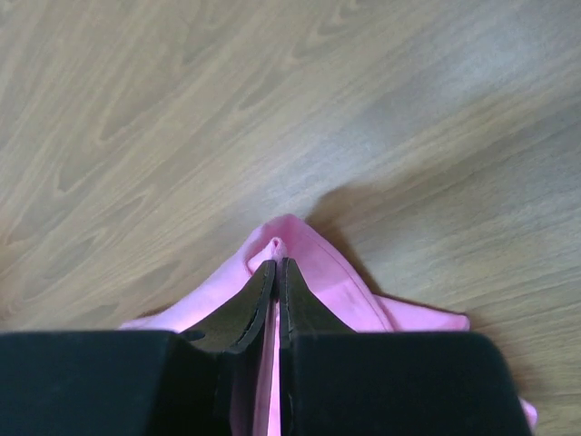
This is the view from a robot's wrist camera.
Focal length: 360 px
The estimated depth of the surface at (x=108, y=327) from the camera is 16.5 in.
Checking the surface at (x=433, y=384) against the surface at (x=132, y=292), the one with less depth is the surface at (x=433, y=384).
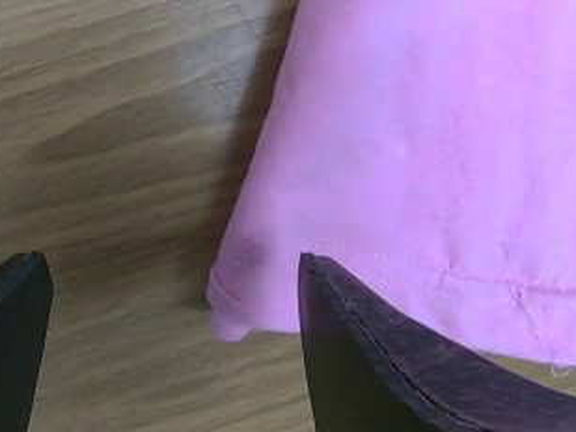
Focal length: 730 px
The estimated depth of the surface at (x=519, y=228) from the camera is 7.7 in.
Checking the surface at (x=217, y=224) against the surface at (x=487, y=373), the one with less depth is the surface at (x=487, y=373).
